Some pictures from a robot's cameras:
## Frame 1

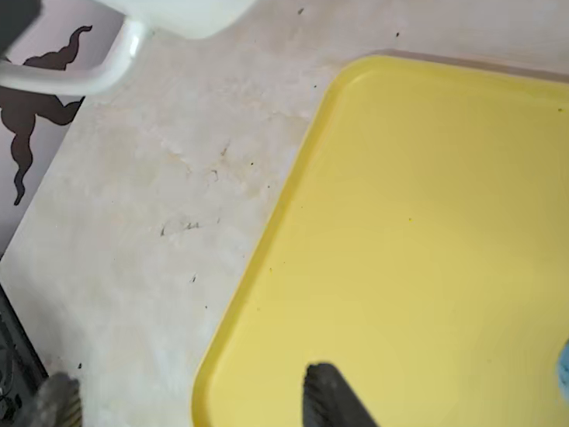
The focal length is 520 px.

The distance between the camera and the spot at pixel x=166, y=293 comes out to 17 inches.
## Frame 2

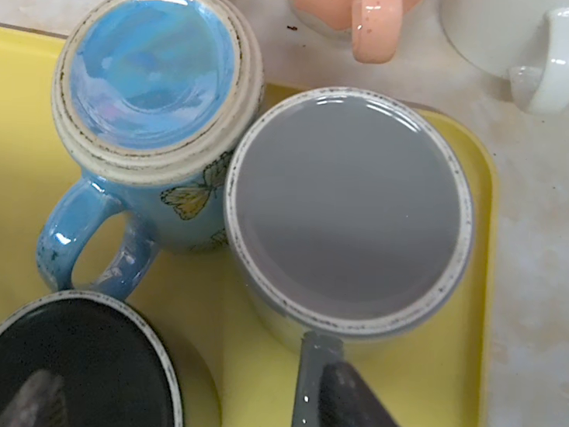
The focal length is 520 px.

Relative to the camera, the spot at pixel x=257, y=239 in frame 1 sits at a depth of 16 inches.
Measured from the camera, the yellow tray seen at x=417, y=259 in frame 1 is 13 inches away.
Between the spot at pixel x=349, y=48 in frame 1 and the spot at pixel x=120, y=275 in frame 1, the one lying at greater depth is the spot at pixel x=120, y=275 in frame 1.
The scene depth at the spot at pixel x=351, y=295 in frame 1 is 14 inches.
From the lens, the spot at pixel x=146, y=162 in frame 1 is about 20 inches away.
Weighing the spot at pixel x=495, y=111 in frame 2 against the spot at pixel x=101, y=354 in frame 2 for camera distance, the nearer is the spot at pixel x=101, y=354 in frame 2.
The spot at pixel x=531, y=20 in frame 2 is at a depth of 10 inches.
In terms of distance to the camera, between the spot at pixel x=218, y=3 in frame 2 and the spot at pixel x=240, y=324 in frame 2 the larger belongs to the spot at pixel x=240, y=324 in frame 2.
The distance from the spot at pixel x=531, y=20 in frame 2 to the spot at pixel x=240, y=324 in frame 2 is 8 inches.
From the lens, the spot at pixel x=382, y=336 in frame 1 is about 13 inches away.
